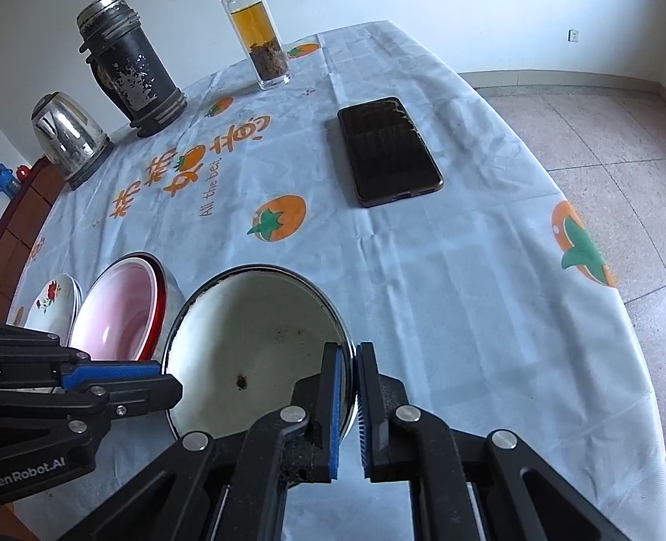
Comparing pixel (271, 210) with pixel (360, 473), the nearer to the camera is pixel (360, 473).
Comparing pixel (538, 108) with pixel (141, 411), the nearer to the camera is pixel (141, 411).
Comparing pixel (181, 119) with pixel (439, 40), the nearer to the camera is pixel (181, 119).
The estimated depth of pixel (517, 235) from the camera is 20.6 cm.
